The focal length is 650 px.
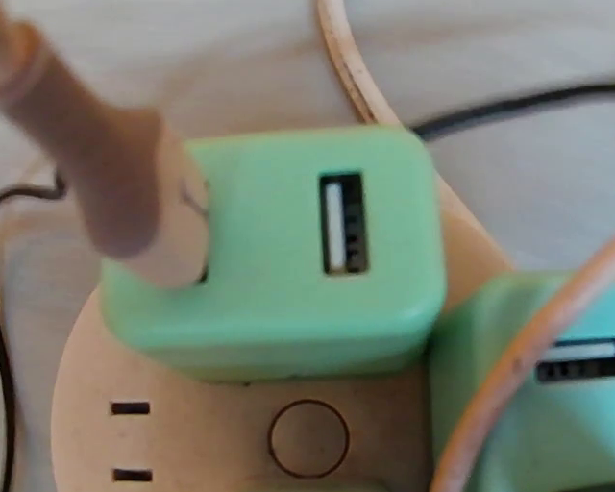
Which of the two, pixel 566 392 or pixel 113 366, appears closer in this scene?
pixel 566 392

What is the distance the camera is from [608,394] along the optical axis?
73 millimetres

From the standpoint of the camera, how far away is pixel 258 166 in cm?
7.9

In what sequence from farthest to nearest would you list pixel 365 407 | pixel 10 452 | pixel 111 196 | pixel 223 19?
pixel 223 19, pixel 10 452, pixel 365 407, pixel 111 196

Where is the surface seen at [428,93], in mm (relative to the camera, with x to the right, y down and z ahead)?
(31, -39, 160)

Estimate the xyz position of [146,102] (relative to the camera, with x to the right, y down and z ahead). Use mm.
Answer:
(-43, -39, 168)

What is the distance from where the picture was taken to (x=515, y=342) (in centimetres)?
7.6

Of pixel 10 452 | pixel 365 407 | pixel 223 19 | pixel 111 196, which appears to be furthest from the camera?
pixel 223 19

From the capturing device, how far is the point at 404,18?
0.549ft

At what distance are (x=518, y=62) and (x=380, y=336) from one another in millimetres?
114

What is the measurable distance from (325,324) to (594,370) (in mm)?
35

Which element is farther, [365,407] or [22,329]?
[22,329]

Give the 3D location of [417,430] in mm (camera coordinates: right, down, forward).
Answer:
(19, 31, 107)

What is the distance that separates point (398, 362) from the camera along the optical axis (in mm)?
96

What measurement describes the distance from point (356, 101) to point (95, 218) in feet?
0.357

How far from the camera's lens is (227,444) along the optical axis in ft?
0.363

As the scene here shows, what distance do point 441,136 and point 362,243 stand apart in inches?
3.54

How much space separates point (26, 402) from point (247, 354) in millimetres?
95

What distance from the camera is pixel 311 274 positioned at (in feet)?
0.245

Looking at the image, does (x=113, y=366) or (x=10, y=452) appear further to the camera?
(x=10, y=452)

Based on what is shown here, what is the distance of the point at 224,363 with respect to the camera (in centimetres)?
8.9

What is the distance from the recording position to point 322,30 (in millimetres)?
169

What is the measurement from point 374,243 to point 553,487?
3.7cm
